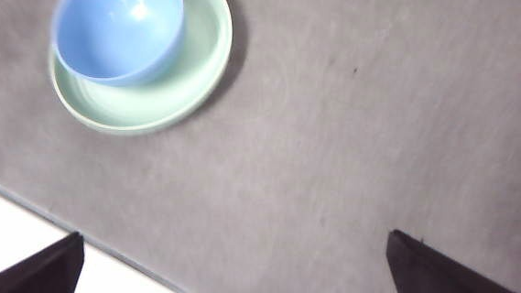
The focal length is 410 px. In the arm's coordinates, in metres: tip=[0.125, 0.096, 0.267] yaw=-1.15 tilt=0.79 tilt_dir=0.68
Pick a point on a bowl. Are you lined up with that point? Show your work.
Bowl: at (116, 27)
Spot straight below the gripper: (307, 290)
Error right in the picture ≈ -0.187 m
Error up in the picture ≈ 0.269 m
Picture right, in the arm's axes = (cos(yaw), sin(yaw)) = (cos(-1.15), sin(-1.15)) = (0.408, -0.913)
Picture up, in the arm's axes = (-sin(yaw), cos(yaw)) = (0.913, 0.408)
Move = error right · picture right + error up · picture up = -0.187 · (0.408, -0.913) + 0.269 · (0.913, 0.408) = (0.169, 0.280) m
Goal = tip + move = (0.125, 0.096) + (0.169, 0.280) = (0.294, 0.376) m
Distance to move = √(0.169² + 0.280²) = 0.327 m
Lined up (within 0.02 m)? 0.327 ≥ 0.02, so no
